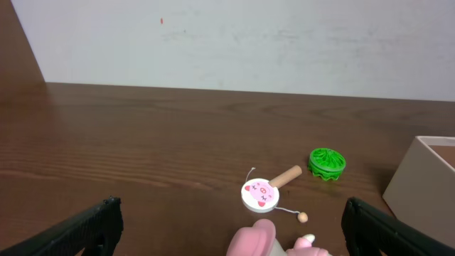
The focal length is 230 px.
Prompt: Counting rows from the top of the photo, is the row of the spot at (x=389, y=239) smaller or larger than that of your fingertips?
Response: larger

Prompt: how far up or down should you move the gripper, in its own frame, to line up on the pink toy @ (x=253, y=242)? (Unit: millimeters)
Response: down 106 mm

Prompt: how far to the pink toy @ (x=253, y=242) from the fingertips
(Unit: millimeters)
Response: 126 mm

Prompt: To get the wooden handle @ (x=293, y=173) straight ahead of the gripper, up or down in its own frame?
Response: down

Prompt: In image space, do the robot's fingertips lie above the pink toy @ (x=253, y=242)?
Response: yes

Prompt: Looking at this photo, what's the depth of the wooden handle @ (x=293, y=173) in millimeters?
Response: 335 mm

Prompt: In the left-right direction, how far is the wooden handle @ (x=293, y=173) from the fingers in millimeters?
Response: right 92 mm

